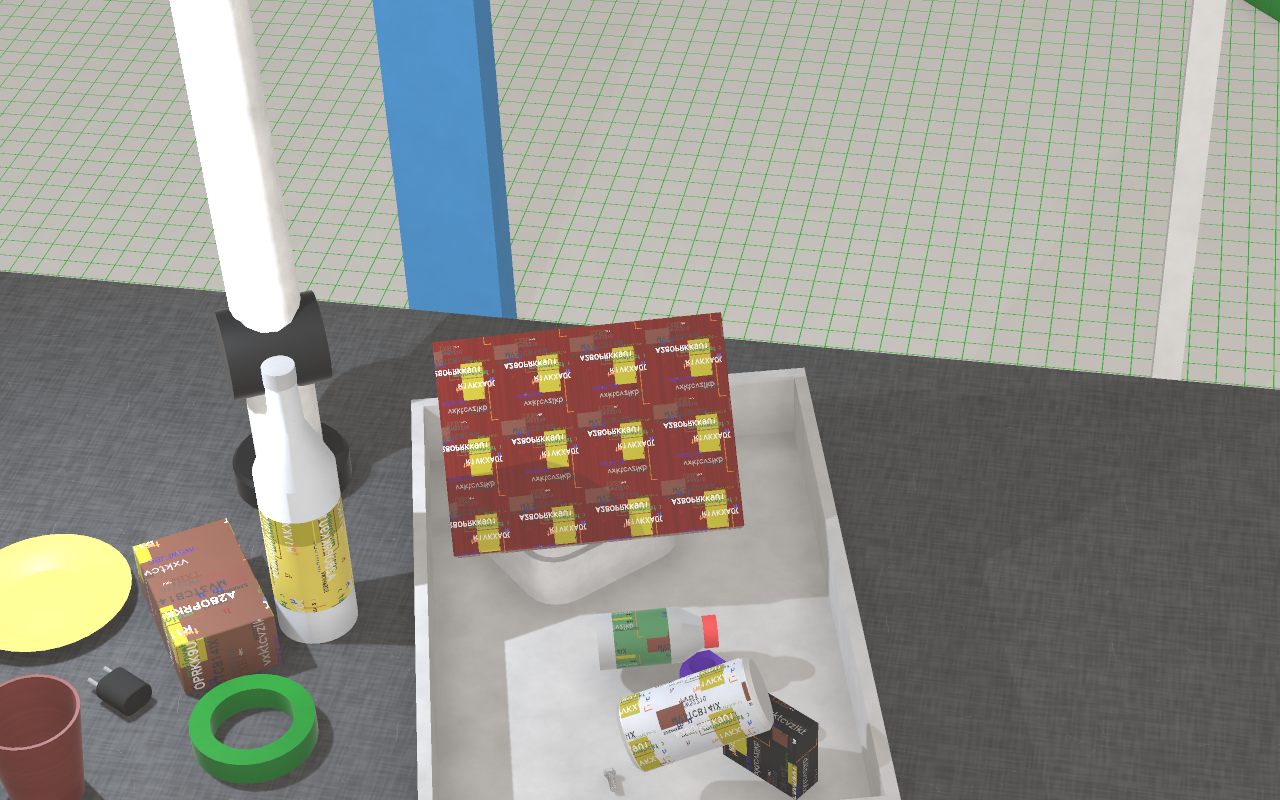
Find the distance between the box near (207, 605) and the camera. 2.30 m
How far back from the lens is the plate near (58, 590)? 2.41 m
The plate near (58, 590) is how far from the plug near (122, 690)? 0.19 m
